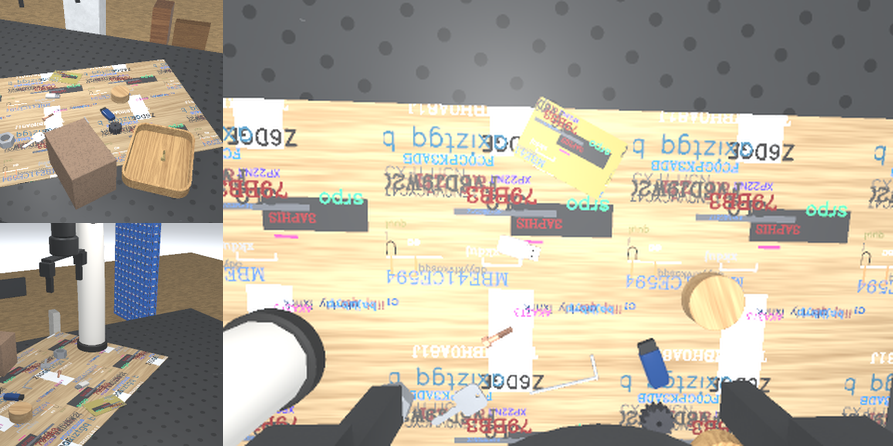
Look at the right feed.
the cylinder depth (from camera) (inches): 15
the plug seen at (517, 248) depth (from camera) (inches): 15
the bolt depth (from camera) (inches): 15
the hex key seen at (574, 382) depth (from camera) (inches): 16
